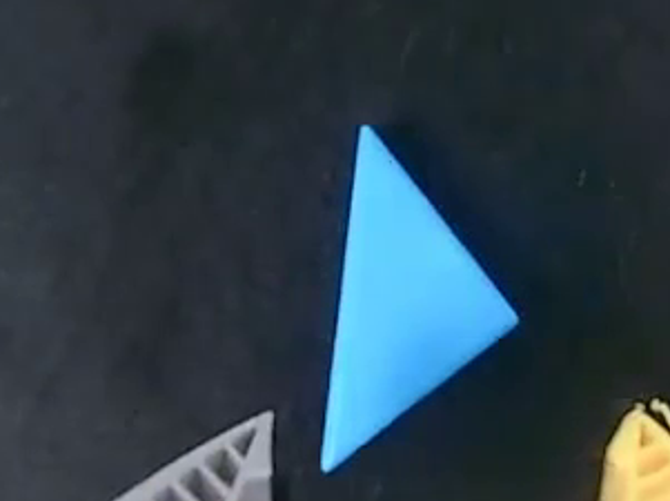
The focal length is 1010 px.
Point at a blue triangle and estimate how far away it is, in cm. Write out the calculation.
Position in the image: (406, 306)
Endpoints: (338, 298), (517, 318)
Size in the image = sqrt((517 - 338)**2 + (318 - 298)**2) = 180 px
Real size ~ 2.3 cm
Depth = focal length * real size / size in the image = 1010 * 2.3 / 180 = 12.9 cm
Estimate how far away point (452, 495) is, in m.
0.139
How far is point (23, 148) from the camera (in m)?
0.137
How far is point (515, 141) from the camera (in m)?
0.132
